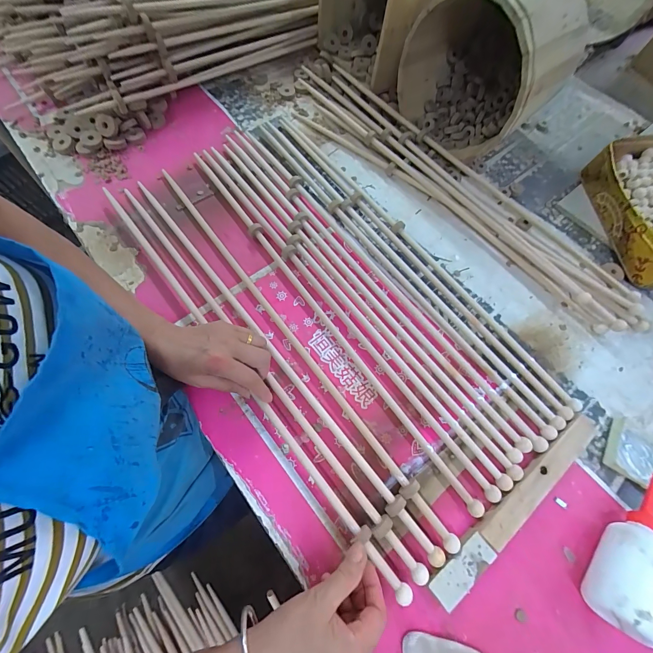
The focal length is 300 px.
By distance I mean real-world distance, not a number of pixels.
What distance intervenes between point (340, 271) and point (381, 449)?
26.9 centimetres

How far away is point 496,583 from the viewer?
345 millimetres

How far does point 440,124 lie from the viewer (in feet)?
1.89

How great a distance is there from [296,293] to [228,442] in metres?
0.23

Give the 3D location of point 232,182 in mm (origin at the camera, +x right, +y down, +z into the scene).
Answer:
(-168, -256, 536)

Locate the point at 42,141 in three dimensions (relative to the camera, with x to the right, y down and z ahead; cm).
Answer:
(-52.4, -34.1, 55.5)

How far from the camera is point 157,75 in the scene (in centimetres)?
55.4

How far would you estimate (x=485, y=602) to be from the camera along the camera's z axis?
1.105 ft

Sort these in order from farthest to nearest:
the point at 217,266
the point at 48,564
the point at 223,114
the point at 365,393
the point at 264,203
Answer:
1. the point at 223,114
2. the point at 264,203
3. the point at 217,266
4. the point at 365,393
5. the point at 48,564

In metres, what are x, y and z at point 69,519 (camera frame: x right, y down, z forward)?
(-0.159, 0.119, 0.185)

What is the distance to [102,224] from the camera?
0.49m

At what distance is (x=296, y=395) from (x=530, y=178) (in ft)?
1.96

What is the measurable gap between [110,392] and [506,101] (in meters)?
0.72

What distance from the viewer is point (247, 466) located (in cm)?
37.4

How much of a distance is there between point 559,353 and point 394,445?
0.948 ft

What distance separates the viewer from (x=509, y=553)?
1.175ft

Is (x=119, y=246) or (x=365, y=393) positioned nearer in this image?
(x=365, y=393)

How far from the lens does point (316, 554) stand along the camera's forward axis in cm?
34.2

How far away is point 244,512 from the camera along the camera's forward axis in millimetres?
793

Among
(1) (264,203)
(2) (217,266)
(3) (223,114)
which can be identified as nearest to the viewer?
(2) (217,266)

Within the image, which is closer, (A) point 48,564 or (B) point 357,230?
(A) point 48,564

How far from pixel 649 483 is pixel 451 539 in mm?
263

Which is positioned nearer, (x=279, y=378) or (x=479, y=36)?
(x=279, y=378)
